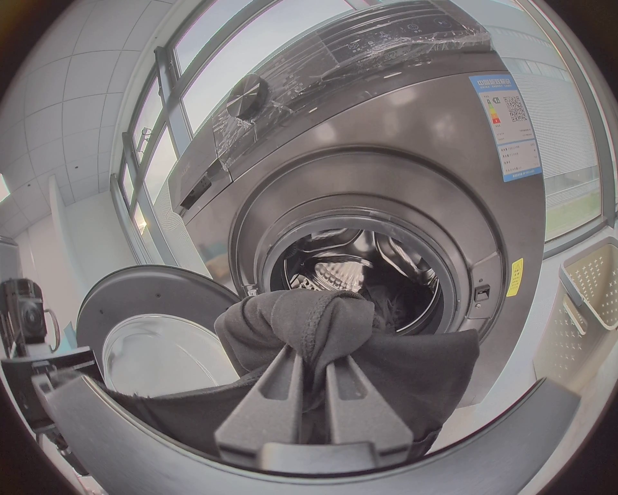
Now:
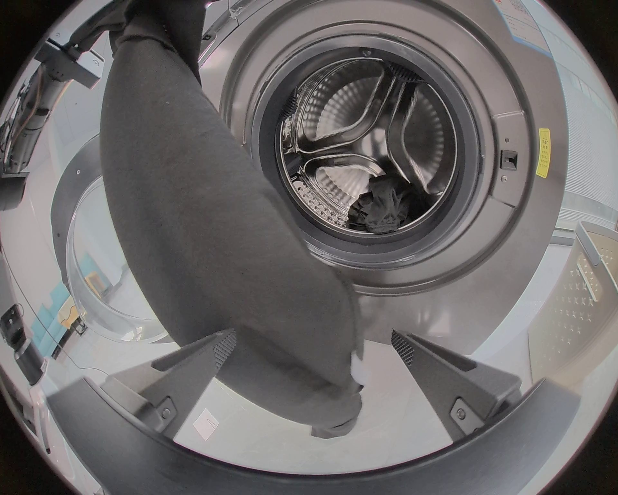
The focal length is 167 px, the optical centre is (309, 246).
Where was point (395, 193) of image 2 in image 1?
[390, 301]
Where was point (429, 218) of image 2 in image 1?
[420, 325]
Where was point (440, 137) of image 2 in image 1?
hidden
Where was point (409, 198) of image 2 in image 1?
[402, 294]
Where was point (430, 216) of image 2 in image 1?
[420, 324]
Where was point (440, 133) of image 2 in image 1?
hidden
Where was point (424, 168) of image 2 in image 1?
[412, 254]
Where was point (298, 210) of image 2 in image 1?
hidden
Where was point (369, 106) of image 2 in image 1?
hidden
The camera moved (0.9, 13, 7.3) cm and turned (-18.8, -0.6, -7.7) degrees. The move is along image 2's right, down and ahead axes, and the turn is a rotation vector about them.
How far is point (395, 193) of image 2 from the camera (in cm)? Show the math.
Same point in image 1: (390, 301)
Lens distortion: too large to triangulate
Depth: about 28.9 cm
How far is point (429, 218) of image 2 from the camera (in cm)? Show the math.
Same point in image 1: (420, 325)
Lens distortion: too large to triangulate
Depth: about 23.0 cm
